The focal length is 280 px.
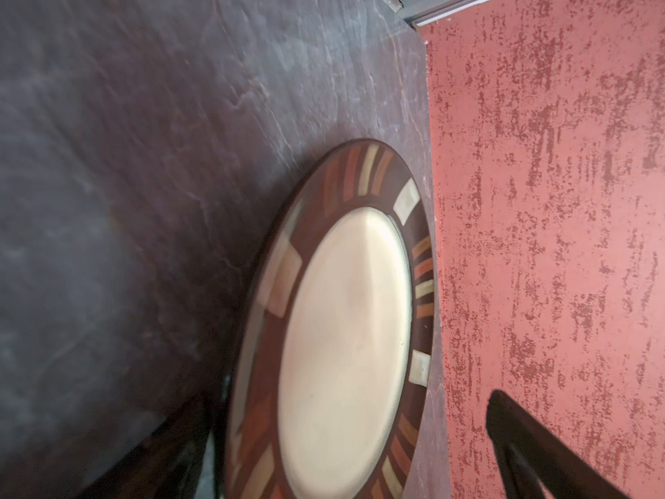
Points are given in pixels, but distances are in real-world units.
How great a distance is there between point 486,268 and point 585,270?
105 millimetres

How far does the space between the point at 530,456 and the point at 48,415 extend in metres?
0.119

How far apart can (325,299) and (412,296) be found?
0.124m

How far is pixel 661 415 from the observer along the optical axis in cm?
30.8

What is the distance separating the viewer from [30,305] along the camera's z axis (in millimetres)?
67

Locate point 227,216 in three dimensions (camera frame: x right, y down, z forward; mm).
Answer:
(-39, -12, 107)

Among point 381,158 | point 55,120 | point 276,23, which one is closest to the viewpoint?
point 55,120

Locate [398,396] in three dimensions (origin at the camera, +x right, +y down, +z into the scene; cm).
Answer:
(5.4, 11.0, 22.3)

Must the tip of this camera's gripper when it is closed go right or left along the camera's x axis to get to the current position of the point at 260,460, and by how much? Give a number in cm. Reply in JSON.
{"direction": "left", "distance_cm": 2.9}

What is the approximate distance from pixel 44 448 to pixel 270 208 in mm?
91

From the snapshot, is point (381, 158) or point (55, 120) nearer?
point (55, 120)

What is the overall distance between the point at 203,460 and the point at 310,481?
6.4 centimetres

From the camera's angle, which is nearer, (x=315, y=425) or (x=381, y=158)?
(x=315, y=425)

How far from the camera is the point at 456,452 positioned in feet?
1.622

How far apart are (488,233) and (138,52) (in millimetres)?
383

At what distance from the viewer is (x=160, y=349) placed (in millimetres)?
89

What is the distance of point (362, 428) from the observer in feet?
0.594

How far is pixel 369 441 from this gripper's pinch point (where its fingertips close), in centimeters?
11.9

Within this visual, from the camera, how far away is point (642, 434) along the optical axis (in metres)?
0.324

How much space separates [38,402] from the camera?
0.224ft

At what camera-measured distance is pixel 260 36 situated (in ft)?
0.389

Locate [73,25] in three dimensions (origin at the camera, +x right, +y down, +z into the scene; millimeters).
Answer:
(-63, -51, 72)

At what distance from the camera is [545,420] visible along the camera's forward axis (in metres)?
0.387

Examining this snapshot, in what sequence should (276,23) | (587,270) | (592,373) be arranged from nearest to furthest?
(276,23)
(587,270)
(592,373)

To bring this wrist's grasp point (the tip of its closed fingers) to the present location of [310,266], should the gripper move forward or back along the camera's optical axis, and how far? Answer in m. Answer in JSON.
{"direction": "forward", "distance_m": 0.031}

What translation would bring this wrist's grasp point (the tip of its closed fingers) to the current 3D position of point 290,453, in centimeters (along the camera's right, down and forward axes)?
(-2.2, 3.1, 2.8)

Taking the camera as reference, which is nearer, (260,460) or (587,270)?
(260,460)
